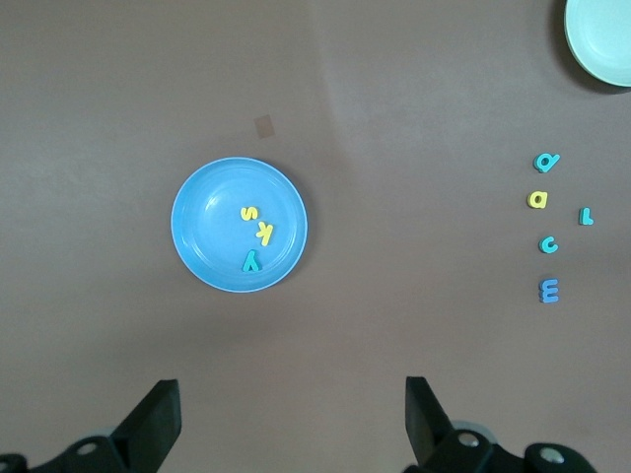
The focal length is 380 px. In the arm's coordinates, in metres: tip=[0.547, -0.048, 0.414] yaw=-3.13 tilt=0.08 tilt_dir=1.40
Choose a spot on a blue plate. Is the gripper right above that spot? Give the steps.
Blue plate: pixel (220, 246)
Where the gripper would land: (315, 235)
Error right in the image ≈ -0.145 m
Error up in the image ≈ -0.014 m
Image right, in the arm's axes = (cos(yaw), sin(yaw)) = (cos(-3.13), sin(-3.13)) = (-1.000, -0.012)
Image up, in the arm's axes = (-sin(yaw), cos(yaw)) = (0.012, -1.000)
Move = error right · image right + error up · image up = -0.145 · (-1.000, -0.012) + (-0.014) · (0.012, -1.000) = (0.145, 0.016) m
New position = tip + move = (0.547, -0.048) + (0.145, 0.016) = (0.692, -0.032) m
Length of the move = √(0.145² + 0.016²) = 0.146 m
Lined up (within 0.02 m)? 0.146 ≥ 0.02, so no
